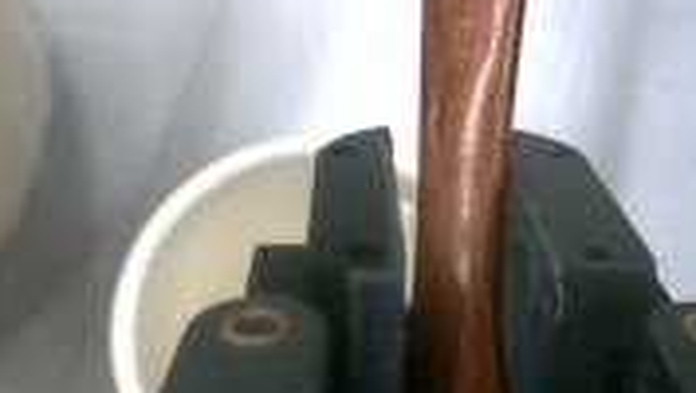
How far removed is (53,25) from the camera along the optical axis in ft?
0.80

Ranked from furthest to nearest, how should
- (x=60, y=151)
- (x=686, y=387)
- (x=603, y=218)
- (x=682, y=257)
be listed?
1. (x=60, y=151)
2. (x=682, y=257)
3. (x=603, y=218)
4. (x=686, y=387)

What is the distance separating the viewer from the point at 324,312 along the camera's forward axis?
8.8 centimetres

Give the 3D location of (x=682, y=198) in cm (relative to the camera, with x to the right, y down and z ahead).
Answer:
(8.4, 0.1, 21.2)

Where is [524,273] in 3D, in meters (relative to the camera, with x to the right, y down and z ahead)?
(0.019, 0.008, 0.093)

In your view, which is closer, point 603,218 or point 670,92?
point 603,218

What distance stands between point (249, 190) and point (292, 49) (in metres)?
0.10

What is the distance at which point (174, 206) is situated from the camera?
0.464ft

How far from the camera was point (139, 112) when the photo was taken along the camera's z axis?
230 mm

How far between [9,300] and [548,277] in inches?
6.40

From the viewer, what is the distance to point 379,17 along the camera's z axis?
0.24 meters

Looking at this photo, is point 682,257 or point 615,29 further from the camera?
point 615,29

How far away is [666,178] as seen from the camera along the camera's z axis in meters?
0.21

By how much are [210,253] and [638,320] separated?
8.3 centimetres

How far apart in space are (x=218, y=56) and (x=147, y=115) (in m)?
0.03

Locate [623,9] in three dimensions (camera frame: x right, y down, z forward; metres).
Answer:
(0.075, -0.051, 0.236)

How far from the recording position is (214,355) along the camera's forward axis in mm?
77

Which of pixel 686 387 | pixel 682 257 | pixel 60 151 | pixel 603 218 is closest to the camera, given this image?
pixel 686 387

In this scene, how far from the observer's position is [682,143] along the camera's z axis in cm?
21.9

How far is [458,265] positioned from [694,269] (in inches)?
5.14

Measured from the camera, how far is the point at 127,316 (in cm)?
13.4

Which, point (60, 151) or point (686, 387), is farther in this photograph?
point (60, 151)
